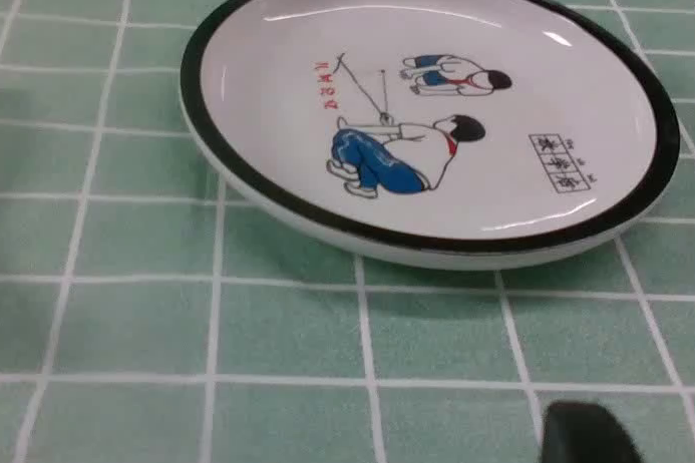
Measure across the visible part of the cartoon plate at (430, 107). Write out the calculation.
True size ≈ 19.0 cm
Opposite edges: (179, 80), (678, 155)
Apparent size = √((678 - 179)² + (155 - 80)²) = 505 px
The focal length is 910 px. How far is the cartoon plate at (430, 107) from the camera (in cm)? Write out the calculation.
Depth = focal length × true size / apparent size = 910 × 19.0 / 505 = 34.2 cm
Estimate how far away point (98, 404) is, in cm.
26.1
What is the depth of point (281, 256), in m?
0.313
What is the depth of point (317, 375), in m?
0.277
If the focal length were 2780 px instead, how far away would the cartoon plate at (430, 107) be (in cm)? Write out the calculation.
Depth = focal length × true size / apparent size = 2780 × 19.0 / 505 = 104.6 cm
